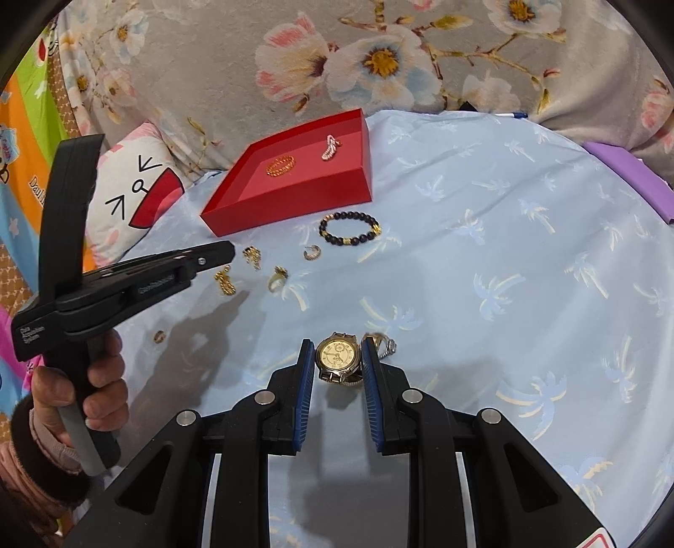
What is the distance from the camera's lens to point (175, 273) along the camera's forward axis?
11.5 centimetres

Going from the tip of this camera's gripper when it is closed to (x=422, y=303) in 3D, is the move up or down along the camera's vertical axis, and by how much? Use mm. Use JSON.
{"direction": "up", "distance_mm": 22}

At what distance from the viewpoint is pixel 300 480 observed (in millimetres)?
121

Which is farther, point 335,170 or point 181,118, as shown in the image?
point 181,118

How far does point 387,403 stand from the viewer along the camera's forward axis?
0.078 meters

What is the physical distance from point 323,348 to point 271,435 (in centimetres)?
6.4

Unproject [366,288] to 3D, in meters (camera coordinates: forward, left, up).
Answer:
(0.211, -0.023, -0.004)

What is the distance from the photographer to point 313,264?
0.252m

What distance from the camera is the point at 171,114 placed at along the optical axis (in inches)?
18.96

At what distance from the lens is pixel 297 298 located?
227 mm

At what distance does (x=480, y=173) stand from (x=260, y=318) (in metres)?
0.311

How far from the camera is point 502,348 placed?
14.1cm

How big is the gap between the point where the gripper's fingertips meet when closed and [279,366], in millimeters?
74

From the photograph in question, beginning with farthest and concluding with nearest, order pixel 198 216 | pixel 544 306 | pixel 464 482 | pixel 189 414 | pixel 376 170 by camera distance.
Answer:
pixel 198 216 → pixel 376 170 → pixel 544 306 → pixel 464 482 → pixel 189 414

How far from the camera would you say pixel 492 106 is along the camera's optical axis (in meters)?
0.368

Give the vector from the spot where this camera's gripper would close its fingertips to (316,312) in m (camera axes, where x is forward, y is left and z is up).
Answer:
(0.081, 0.019, 0.013)

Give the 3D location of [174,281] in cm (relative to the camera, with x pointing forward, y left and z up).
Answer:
(11.4, 8.4, 0.1)

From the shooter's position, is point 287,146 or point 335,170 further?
point 287,146

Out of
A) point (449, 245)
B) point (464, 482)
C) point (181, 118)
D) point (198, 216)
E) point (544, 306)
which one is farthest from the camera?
point (181, 118)

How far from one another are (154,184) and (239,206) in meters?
0.442

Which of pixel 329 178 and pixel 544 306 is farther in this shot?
pixel 329 178

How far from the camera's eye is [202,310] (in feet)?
0.837

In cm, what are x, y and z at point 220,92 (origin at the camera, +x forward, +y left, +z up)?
(43.6, 27.3, 44.3)

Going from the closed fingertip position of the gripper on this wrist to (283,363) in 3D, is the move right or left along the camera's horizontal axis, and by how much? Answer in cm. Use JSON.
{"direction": "left", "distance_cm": 4.2}

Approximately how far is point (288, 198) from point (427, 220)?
0.543 ft

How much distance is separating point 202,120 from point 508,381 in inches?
29.74

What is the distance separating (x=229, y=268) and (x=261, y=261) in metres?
0.046
